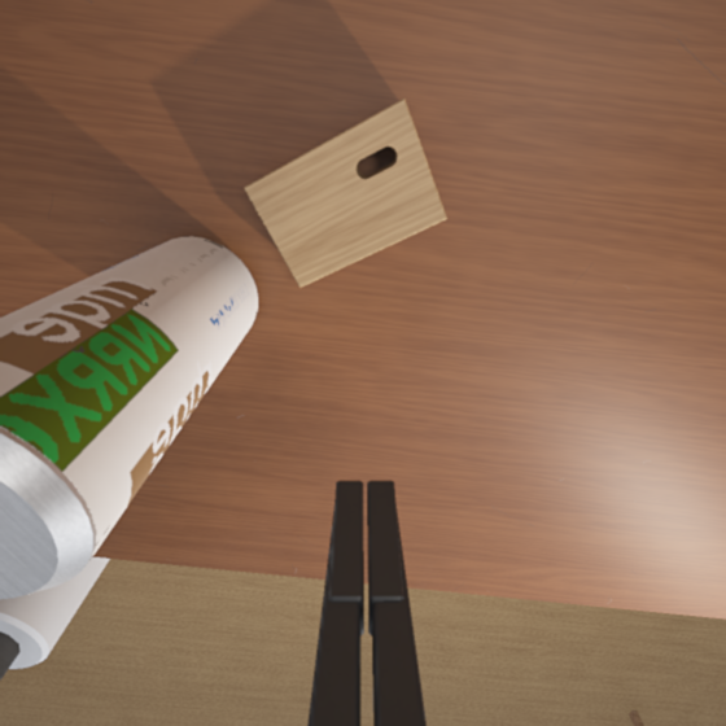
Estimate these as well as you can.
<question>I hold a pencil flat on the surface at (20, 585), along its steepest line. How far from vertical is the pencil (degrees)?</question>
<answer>90</answer>
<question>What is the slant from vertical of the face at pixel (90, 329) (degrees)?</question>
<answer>0</answer>
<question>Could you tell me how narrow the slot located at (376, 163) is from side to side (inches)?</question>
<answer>0.3</answer>
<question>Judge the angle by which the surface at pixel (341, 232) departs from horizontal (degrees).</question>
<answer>0</answer>
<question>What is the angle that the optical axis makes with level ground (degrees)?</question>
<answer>61</answer>
